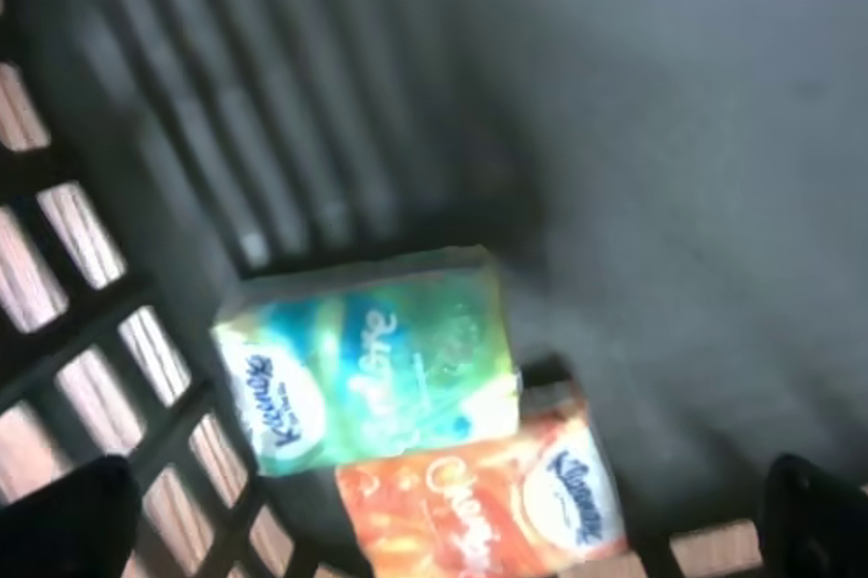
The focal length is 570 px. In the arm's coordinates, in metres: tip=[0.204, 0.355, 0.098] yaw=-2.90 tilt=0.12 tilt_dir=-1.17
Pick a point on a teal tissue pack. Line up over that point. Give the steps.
Teal tissue pack: pixel (366, 378)
Where the gripper would land: (419, 355)
Gap right in the image ~ -0.014 m
Gap up in the image ~ -0.006 m
Image right, in the arm's axes = (cos(yaw), sin(yaw)) = (cos(-2.90), sin(-2.90)) = (-0.971, -0.239)
Image up, in the arm's axes = (-sin(yaw), cos(yaw)) = (0.239, -0.971)
Move = gap right * image right + gap up * image up = -0.014 * (-0.971, -0.239) + (-0.006) * (0.239, -0.971) = (0.012, 0.009) m
Target = tip + move = (0.204, 0.355) + (0.012, 0.009) = (0.216, 0.364) m
Length of the move = sqrt(0.012**2 + 0.009**2) = 0.015 m
Lined up before the move (within 0.02 m)? 0.015 < 0.02, so yes
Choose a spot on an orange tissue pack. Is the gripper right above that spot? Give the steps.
Orange tissue pack: pixel (478, 506)
Where the gripper would land: (419, 355)
Gap right in the image ~ 0.017 m
Gap up in the image ~ -0.044 m
Image right, in the arm's axes = (cos(yaw), sin(yaw)) = (cos(-2.90), sin(-2.90)) = (-0.971, -0.239)
Image up, in the arm's axes = (-sin(yaw), cos(yaw)) = (0.239, -0.971)
Move = gap right * image right + gap up * image up = 0.017 * (-0.971, -0.239) + (-0.044) * (0.239, -0.971) = (-0.027, 0.039) m
Target = tip + move = (0.204, 0.355) + (-0.027, 0.039) = (0.177, 0.394) m
Length of the move = sqrt((-0.027)**2 + 0.039**2) = 0.047 m
Lined up (within 0.02 m)? 0.047 >= 0.02, so no
